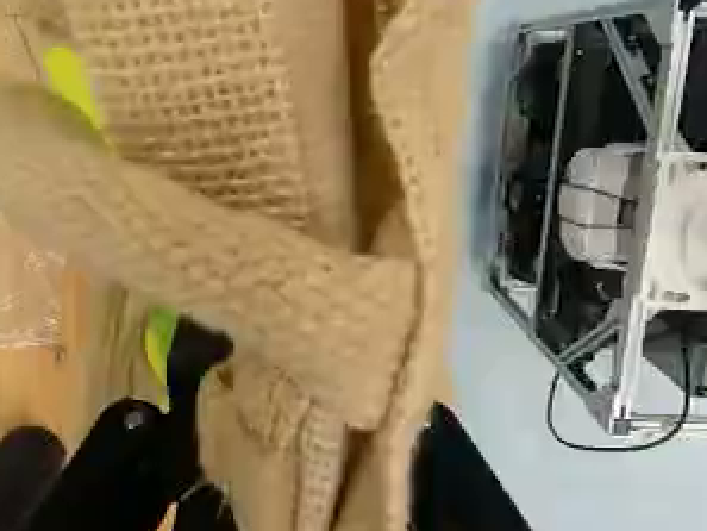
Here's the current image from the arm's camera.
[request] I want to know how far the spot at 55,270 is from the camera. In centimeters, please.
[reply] 50.8 centimeters
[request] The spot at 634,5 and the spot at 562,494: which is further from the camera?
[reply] The spot at 562,494
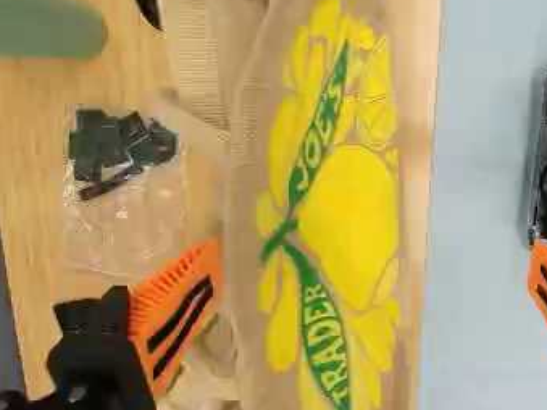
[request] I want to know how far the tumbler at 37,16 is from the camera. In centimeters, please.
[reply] 42.8 centimeters
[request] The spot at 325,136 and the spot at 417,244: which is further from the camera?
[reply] The spot at 417,244
